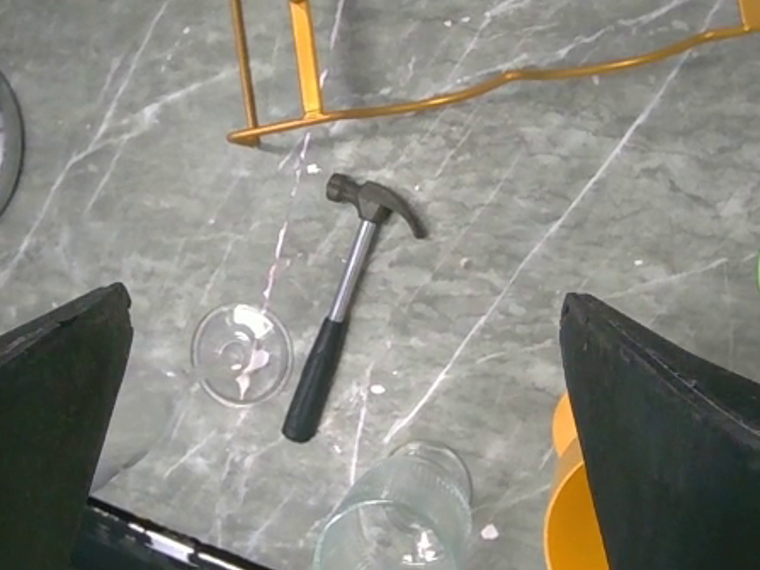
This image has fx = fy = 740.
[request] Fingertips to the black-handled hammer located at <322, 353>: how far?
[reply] 0.312 m.
